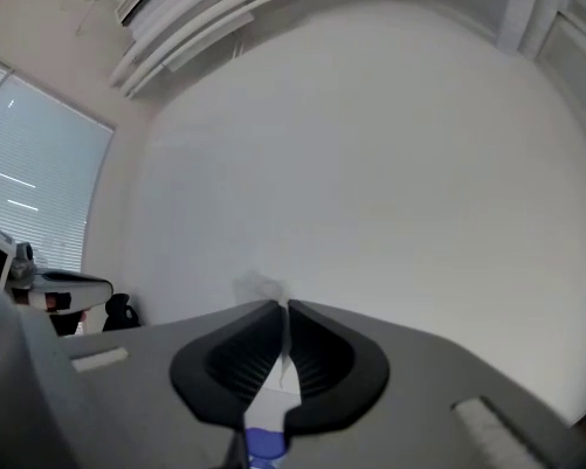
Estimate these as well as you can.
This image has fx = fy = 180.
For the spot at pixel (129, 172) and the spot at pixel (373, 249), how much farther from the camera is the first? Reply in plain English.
by 55.7 cm

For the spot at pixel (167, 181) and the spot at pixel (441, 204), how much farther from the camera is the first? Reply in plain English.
by 42.6 cm

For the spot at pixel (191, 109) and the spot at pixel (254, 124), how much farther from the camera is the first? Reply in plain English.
by 22.6 cm

